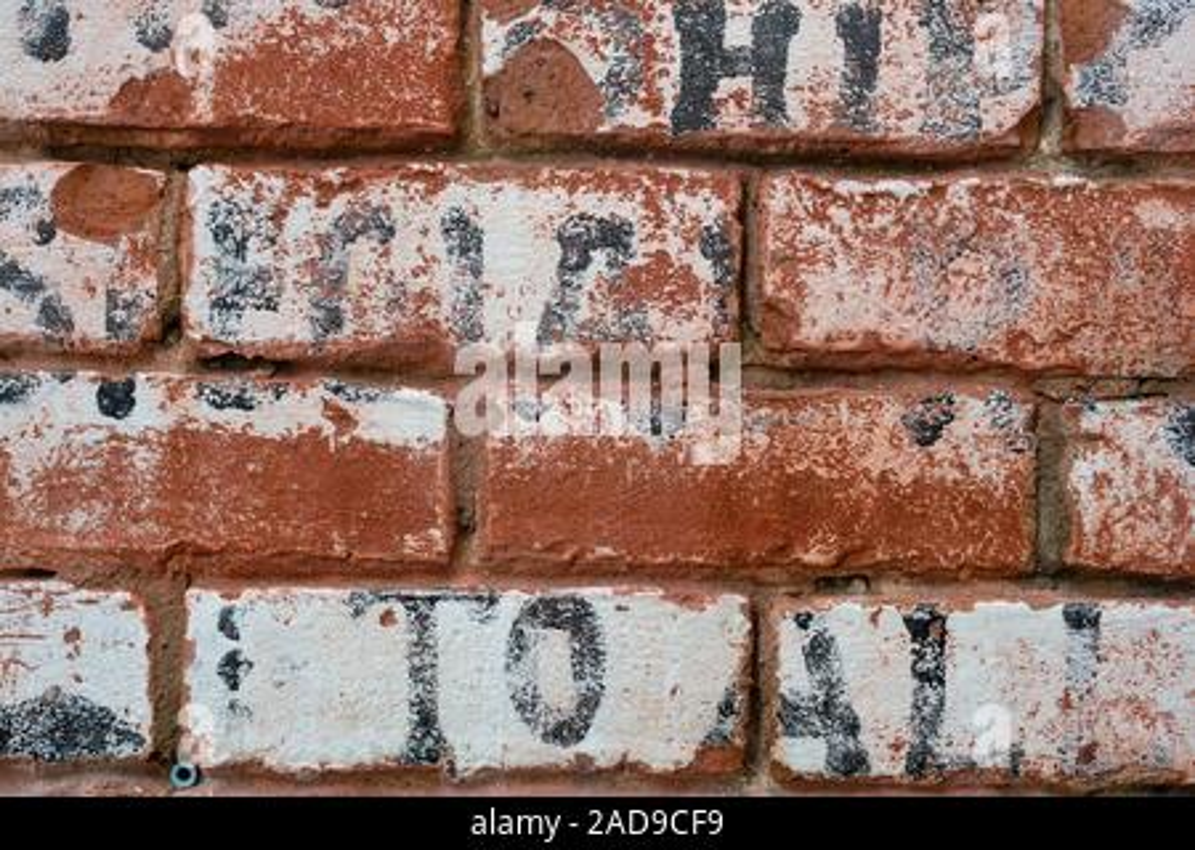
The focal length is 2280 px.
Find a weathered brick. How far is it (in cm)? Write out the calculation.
Position in the image: (466, 678)
Edge pixels: (189, 678), (742, 683)
Size in the image = √((742 − 189)² + (683 − 678)²) = 553 px
Physical size ≈ 20.3 cm
Distance from the camera = focal length × physical size ÷ size in the image = 2280 × 20.3 ÷ 553 = 83.7 cm
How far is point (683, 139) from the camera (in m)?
0.835
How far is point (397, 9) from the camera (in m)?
0.832
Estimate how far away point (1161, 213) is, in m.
0.838
